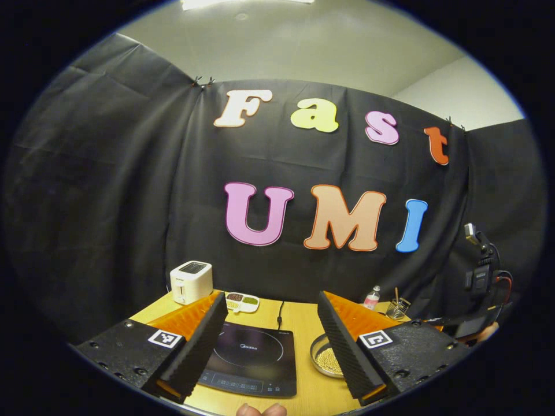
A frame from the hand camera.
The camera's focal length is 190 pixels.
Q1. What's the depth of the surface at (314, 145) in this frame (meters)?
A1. 0.788 m from the camera.

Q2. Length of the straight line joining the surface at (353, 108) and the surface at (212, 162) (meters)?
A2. They're about 0.788 m apart.

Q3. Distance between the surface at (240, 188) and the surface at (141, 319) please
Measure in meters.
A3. Close to 0.743 m.

